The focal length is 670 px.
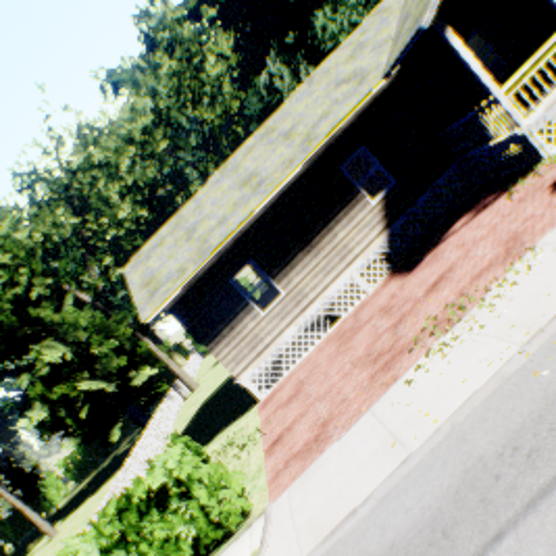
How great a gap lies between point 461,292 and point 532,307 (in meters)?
3.90

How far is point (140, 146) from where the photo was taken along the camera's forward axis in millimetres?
63399

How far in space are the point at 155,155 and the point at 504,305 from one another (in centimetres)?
5440

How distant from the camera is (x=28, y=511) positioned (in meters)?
42.4

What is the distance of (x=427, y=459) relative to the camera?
8.37 metres

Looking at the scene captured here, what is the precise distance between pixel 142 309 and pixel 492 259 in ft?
37.7

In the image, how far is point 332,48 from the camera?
56.5 m

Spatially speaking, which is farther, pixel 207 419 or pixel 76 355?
pixel 76 355

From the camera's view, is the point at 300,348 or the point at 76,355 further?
the point at 76,355

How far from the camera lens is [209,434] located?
82.8ft

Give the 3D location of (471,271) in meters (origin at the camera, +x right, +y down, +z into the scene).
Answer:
(4.17, -0.06, 14.34)

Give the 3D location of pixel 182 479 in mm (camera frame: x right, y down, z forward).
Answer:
(-1793, 3819, 12134)

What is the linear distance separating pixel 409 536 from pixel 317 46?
53189 millimetres

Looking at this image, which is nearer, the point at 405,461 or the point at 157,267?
the point at 405,461

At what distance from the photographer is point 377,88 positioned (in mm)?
20749

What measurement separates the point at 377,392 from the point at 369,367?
1999 millimetres

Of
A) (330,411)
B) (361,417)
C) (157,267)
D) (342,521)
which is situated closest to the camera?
(342,521)

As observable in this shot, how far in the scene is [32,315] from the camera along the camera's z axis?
4341cm

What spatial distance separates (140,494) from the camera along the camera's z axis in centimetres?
1191

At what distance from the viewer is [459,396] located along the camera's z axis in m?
9.21

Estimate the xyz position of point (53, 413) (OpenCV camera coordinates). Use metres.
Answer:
(-14.54, 8.95, 42.98)

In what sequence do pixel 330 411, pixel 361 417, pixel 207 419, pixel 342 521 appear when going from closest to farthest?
1. pixel 342 521
2. pixel 361 417
3. pixel 330 411
4. pixel 207 419

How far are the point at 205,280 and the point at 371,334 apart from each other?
6.77 meters
